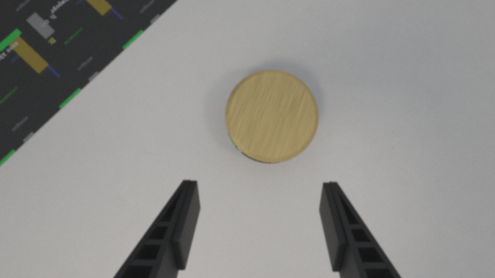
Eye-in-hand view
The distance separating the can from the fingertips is 164 mm.
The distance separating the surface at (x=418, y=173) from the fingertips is 257 mm.
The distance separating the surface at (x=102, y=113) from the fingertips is 242 mm.
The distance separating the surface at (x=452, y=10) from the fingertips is 343 mm.
